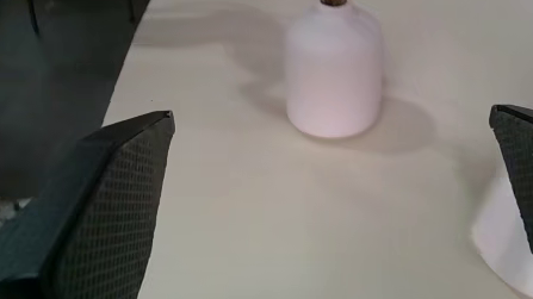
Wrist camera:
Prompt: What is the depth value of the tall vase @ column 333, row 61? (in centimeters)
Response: 31.0 cm

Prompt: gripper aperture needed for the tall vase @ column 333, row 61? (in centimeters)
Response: 6.8 cm

